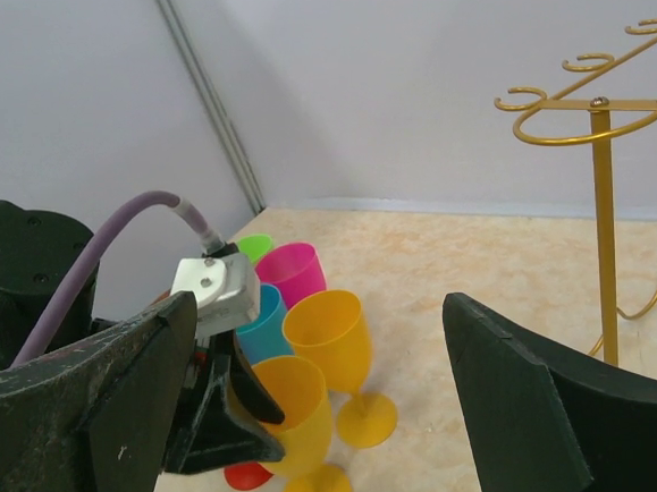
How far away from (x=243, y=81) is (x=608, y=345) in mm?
893

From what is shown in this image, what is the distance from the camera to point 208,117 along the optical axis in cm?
107.4

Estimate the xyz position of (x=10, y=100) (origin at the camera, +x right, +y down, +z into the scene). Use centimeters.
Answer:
(-54.8, -25.2, 75.9)

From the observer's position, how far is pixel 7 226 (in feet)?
0.726

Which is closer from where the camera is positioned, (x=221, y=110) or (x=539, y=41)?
(x=539, y=41)

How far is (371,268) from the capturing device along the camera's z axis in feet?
2.575

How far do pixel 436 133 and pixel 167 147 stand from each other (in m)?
0.591

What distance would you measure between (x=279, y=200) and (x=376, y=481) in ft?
2.704

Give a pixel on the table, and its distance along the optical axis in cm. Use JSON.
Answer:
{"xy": [422, 356], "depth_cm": 57.9}

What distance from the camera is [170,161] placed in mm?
1008

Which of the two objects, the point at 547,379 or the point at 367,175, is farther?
the point at 367,175

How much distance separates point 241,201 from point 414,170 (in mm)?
500

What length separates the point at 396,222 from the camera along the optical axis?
887mm

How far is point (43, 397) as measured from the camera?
0.228ft

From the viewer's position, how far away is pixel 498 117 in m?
0.730

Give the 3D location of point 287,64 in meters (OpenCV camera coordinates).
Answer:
(-0.083, -0.373, 0.904)

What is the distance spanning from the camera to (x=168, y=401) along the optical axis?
0.124 meters
